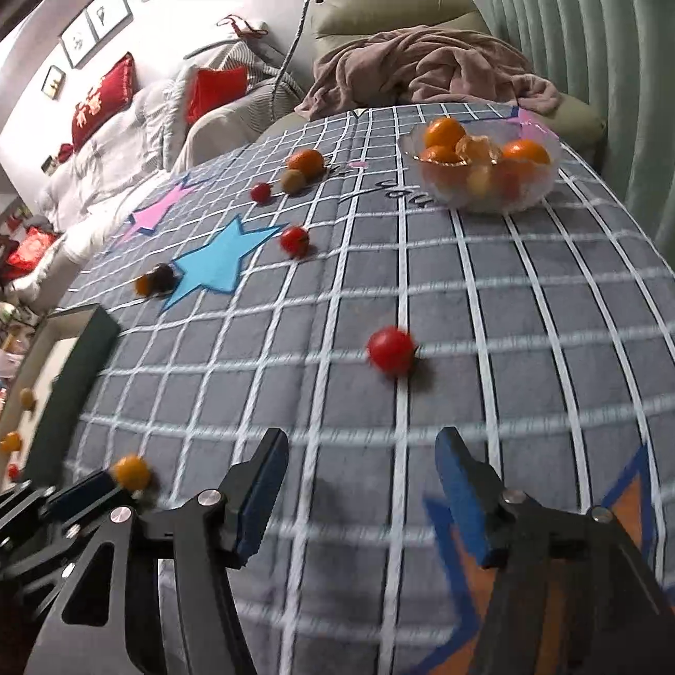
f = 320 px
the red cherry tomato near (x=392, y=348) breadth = 22 millimetres
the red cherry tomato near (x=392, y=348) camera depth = 140 millimetres
